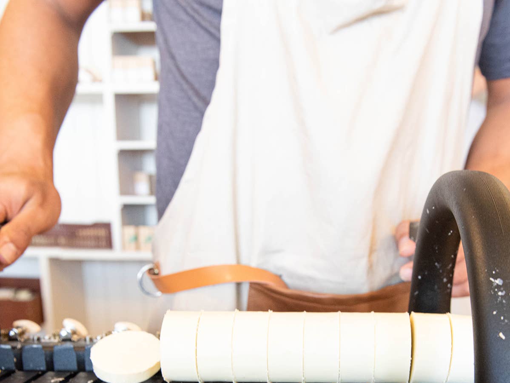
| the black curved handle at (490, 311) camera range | 38.0 cm |
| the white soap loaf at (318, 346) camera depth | 46.7 cm |
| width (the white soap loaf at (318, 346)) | 5.2 cm |
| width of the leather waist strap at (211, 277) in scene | 2.3 cm |
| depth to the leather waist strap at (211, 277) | 73.2 cm |
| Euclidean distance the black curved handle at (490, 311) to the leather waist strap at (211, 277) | 42.0 cm |
